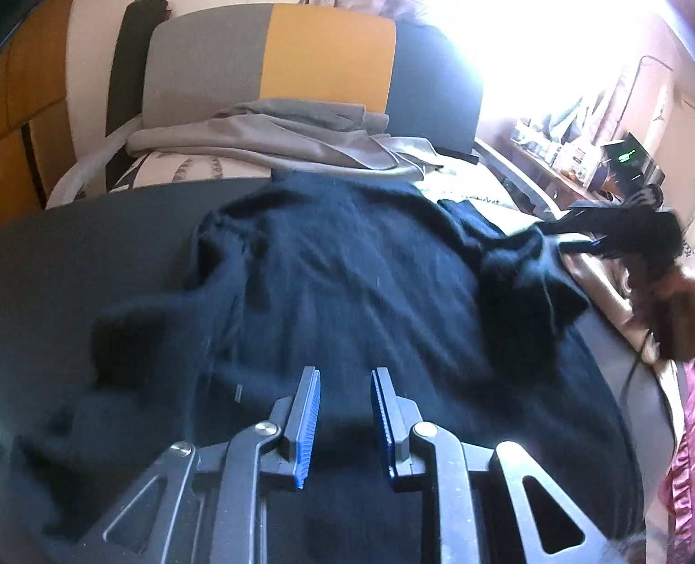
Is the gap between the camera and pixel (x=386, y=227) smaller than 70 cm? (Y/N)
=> Y
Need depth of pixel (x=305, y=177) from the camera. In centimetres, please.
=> Around 30.6 cm.
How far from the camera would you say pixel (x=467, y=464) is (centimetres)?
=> The camera is 6.4 cm from pixel (x=467, y=464).
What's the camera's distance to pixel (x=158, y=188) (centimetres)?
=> Roughly 27.8 cm.
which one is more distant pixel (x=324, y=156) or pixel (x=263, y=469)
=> Pixel (x=324, y=156) is further away.
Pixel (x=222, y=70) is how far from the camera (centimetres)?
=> Its depth is about 55.9 cm.
